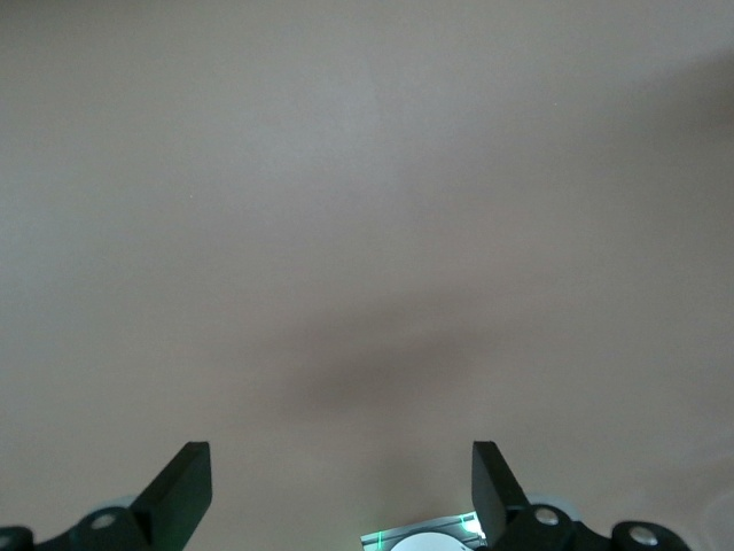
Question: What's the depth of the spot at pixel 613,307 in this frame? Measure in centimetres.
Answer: Roughly 62.0 centimetres from the viewpoint.

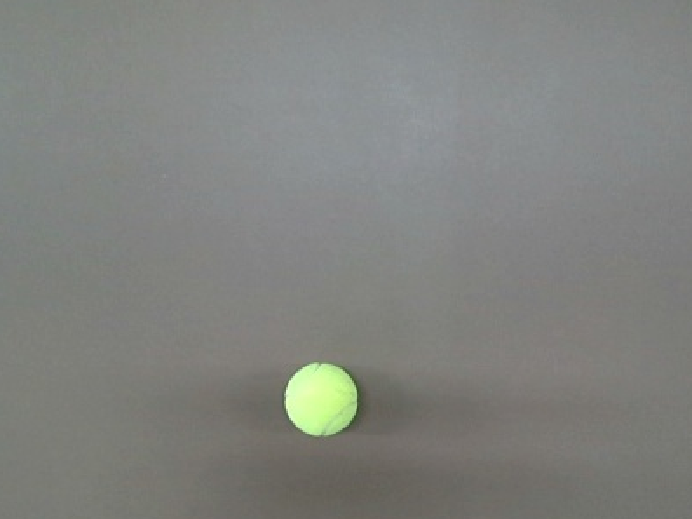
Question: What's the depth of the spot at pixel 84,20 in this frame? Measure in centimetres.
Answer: Roughly 64.0 centimetres from the viewpoint.

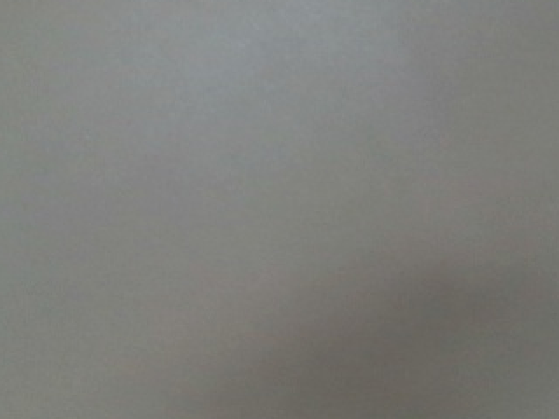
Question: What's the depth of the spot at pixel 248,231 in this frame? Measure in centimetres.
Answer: Roughly 57.6 centimetres from the viewpoint.

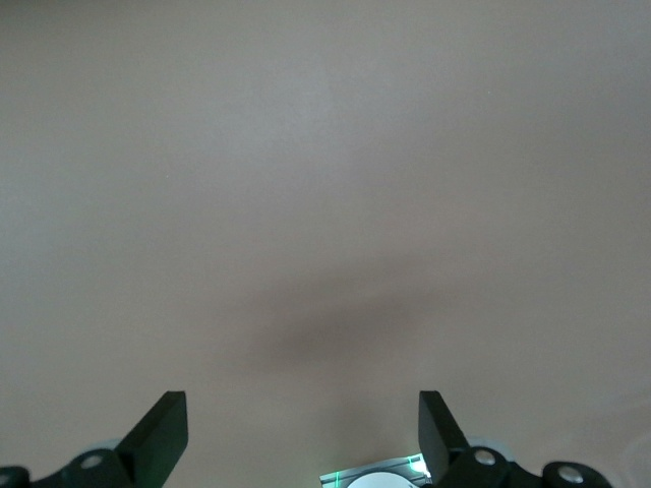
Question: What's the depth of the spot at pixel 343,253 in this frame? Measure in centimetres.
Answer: Roughly 61.1 centimetres from the viewpoint.

